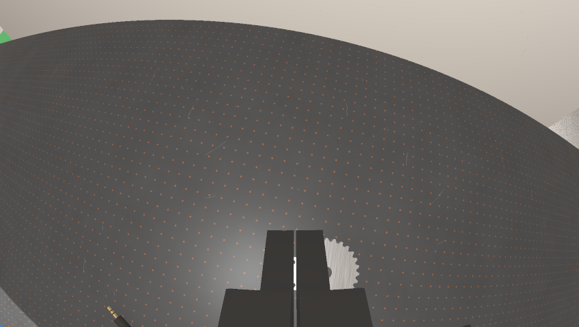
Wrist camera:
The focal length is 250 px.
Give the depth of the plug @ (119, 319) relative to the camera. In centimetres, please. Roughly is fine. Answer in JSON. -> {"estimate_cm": 15}
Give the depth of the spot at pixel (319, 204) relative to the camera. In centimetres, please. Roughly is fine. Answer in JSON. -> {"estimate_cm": 21}
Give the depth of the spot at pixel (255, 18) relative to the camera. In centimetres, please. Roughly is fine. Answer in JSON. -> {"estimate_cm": 40}
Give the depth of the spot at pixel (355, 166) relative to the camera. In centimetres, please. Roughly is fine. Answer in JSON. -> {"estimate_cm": 22}
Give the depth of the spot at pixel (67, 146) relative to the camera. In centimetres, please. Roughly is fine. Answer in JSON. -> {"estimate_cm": 21}
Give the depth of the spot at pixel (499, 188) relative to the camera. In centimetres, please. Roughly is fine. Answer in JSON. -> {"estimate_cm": 22}
